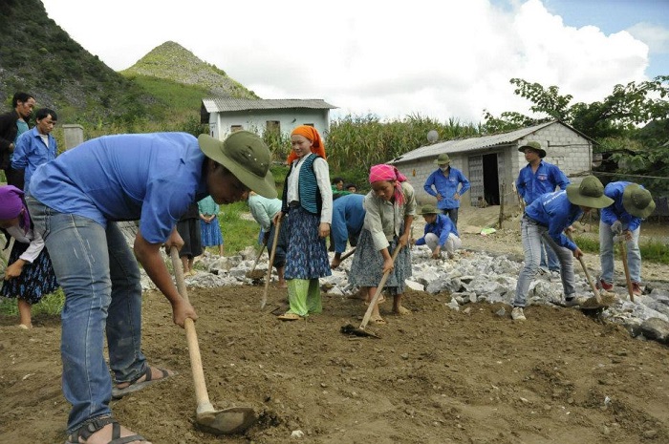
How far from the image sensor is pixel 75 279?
2422 mm

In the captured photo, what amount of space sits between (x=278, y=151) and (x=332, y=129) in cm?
388

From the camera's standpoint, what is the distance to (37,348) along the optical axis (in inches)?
156

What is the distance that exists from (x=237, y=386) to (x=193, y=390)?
0.73ft

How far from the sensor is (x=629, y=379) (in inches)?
146

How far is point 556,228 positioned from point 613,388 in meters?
1.83

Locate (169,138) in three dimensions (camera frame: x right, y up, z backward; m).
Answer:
(-0.73, 0.37, -2.59)

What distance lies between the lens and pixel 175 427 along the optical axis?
260 cm

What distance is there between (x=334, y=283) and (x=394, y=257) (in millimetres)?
2068

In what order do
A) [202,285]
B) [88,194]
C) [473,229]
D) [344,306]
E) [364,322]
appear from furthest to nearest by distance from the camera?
[473,229]
[202,285]
[344,306]
[364,322]
[88,194]

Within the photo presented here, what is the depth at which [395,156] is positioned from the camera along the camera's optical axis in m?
25.0

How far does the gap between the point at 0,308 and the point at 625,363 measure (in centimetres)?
524

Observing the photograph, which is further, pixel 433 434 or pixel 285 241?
pixel 285 241

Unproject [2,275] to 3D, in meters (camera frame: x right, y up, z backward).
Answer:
(-3.15, -0.51, -5.54)

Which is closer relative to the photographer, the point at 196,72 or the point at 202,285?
the point at 202,285

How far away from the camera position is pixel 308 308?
5316mm

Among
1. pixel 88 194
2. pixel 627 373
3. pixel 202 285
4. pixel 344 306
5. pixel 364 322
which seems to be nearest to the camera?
pixel 88 194

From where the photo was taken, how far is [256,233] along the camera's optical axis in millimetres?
12305

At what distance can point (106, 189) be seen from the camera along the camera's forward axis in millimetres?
2533

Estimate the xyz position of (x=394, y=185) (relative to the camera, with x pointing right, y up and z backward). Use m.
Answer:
(0.51, 0.31, -4.98)

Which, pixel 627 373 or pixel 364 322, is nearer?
pixel 627 373

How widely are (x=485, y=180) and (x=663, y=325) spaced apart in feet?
46.3

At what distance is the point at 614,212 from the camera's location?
6316mm
